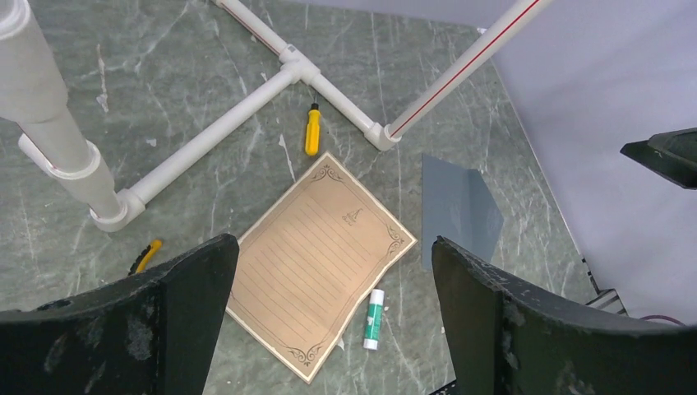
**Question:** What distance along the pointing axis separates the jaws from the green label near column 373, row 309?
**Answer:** 0.117 m

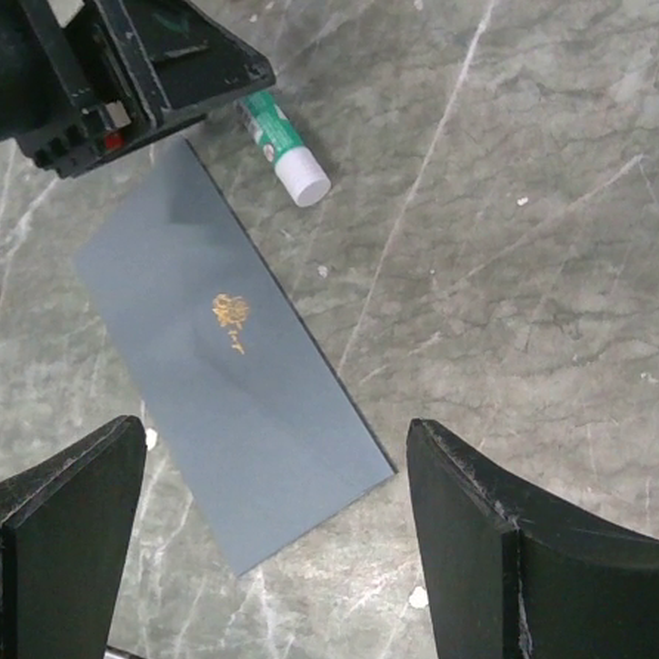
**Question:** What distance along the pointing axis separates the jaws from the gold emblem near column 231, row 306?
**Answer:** 0.160 m

